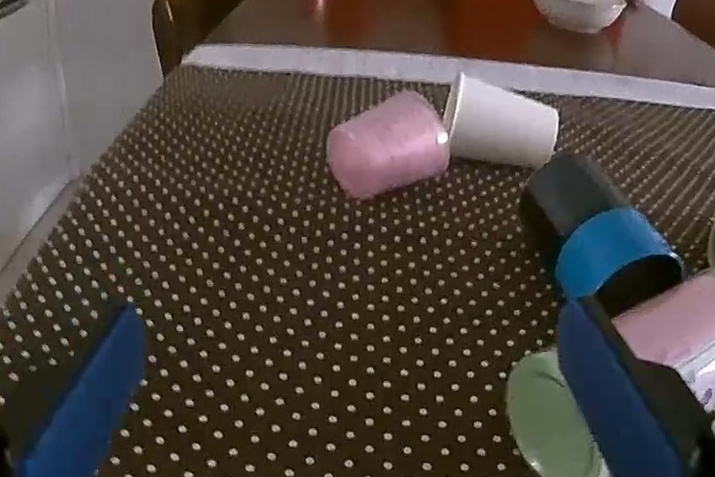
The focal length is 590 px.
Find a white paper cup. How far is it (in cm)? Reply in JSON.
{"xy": [502, 132], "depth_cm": 46.1}
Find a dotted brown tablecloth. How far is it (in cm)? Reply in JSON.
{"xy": [305, 372], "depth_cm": 28.7}
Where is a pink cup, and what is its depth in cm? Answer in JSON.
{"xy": [387, 156], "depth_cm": 41.1}
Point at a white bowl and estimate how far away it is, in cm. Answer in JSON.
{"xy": [579, 3], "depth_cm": 87.1}
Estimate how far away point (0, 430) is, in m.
0.069
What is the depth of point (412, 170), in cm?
42.5
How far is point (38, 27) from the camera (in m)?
1.457
